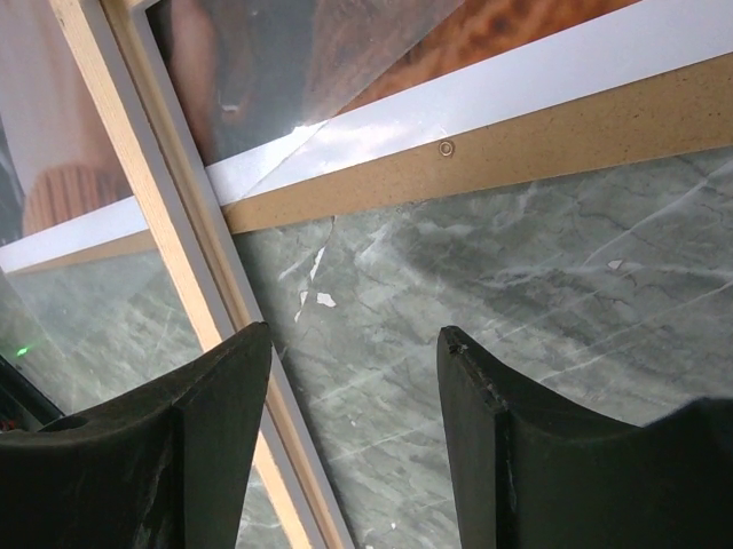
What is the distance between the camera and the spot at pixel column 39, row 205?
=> Looks like 26.7 cm.
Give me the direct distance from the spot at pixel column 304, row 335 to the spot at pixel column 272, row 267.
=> About 3.2 cm apart.
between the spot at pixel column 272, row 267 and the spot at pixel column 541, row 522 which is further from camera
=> The spot at pixel column 272, row 267 is deeper.
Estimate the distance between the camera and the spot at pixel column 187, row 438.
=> Its depth is about 8.4 cm.
